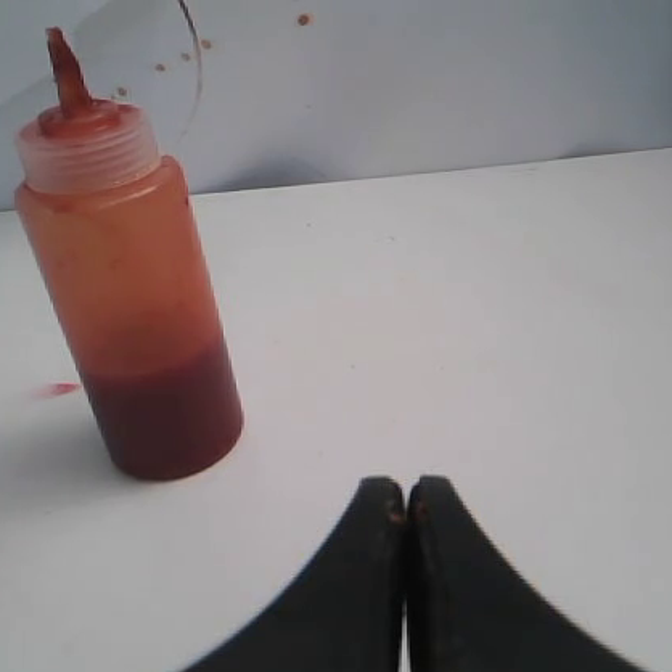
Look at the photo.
Which way must you shift to be aligned with the bottle at (102, 204): left or right? Tell me briefly.
Answer:
From what I can see, left.
For the next grasp on the red sauce at (171, 422), shift left or shift right? Tell me briefly.
Answer:
left
wrist cam says up or down from the gripper's centerline for the bottle at (102, 204)? Tell me briefly.
Answer:
The gripper should go up.
how far forward along the approach axis is the red sauce at (171, 422) relative to the finger tips
Tell me briefly.
Answer:
About 10 inches.
Tell me whether the jaws would still fall short of the bottle at (102, 204) once pushed 14 inches along their axis.
Answer:
no
